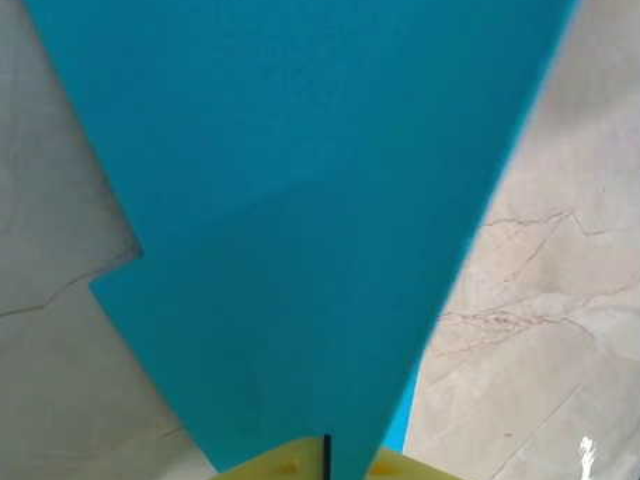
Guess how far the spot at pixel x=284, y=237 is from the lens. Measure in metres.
Its depth is about 0.095 metres.

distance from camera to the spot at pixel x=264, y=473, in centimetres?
It's about 7.4 centimetres away.

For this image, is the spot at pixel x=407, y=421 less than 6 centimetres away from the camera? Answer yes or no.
No.

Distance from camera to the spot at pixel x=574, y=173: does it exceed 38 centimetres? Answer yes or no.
No.

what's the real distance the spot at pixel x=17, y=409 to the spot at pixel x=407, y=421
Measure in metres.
0.092 metres or so.

